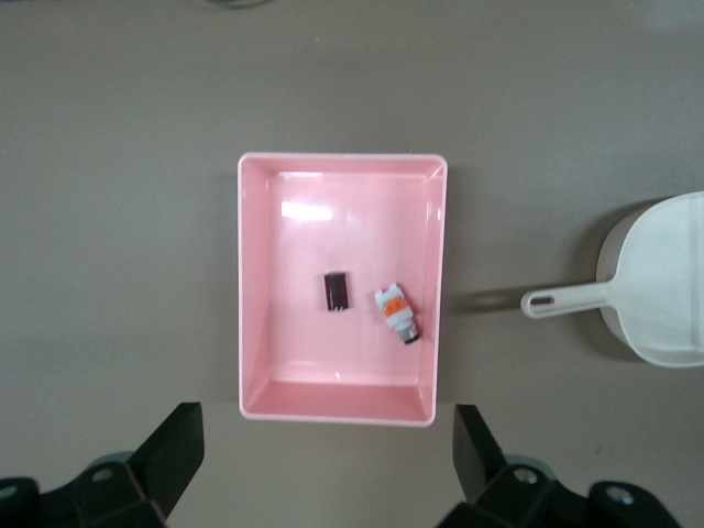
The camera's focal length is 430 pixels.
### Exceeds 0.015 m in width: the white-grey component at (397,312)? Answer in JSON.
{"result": true}

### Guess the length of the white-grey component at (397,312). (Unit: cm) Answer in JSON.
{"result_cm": 8.0}

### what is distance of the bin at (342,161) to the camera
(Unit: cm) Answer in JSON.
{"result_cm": 50.3}

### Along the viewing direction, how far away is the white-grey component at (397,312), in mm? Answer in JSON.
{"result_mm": 581}

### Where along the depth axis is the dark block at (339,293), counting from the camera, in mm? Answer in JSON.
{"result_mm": 592}

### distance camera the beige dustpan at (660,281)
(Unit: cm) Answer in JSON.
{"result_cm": 58.4}

